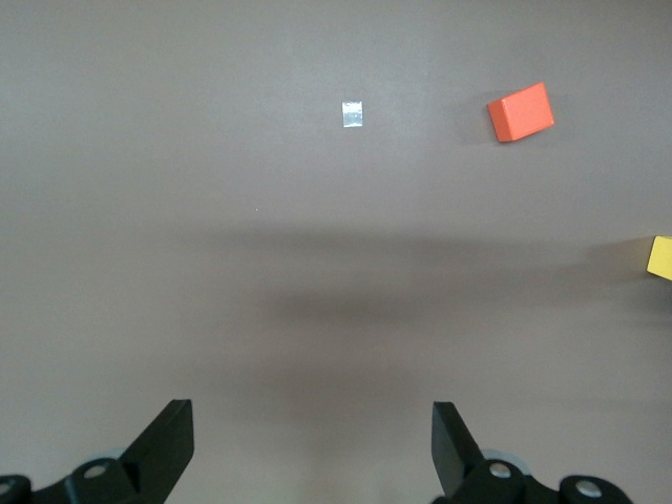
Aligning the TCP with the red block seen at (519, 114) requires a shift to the right.
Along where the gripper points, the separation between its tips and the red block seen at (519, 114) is 0.33 metres.
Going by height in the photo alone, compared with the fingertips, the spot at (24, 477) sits lower.
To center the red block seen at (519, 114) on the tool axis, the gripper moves 0.22 metres right and 0.20 metres up.
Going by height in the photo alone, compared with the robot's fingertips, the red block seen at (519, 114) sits higher.
